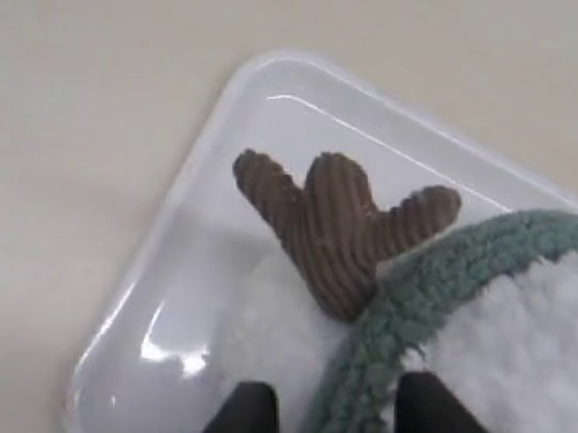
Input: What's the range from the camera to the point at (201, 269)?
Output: 0.344 metres
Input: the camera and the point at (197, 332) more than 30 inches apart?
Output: No
